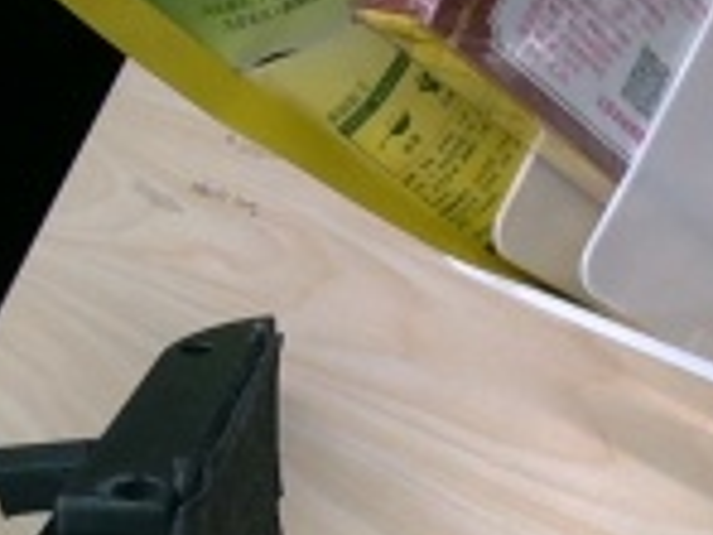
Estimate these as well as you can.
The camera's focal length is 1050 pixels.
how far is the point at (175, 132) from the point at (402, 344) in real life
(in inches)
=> The distance is about 7.4 in.
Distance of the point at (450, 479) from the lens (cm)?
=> It's about 29.1 cm away.
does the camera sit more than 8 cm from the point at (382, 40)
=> yes
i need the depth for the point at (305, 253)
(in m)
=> Roughly 0.373 m.
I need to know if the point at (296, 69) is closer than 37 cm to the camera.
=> yes
